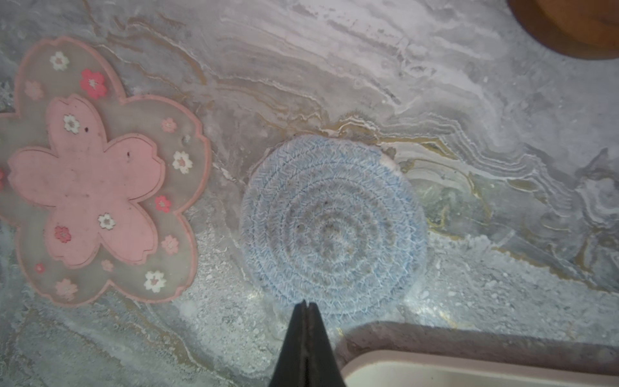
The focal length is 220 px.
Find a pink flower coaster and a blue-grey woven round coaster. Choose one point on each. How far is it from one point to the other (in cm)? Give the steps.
Pink flower coaster: pixel (106, 178), depth: about 13.3 cm
Blue-grey woven round coaster: pixel (334, 229), depth: about 12.9 cm
Offset in the image plane: about 14.2 cm
Depth offset = 13.3 - 12.9 = 0.4 cm
Straight-line distance = sqrt(offset in the image plane^2 + depth offset^2) = sqrt(14.2^2 + 0.4^2) = 14.2 cm
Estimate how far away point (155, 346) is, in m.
0.15
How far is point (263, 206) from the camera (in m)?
0.13
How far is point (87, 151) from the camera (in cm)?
13.1
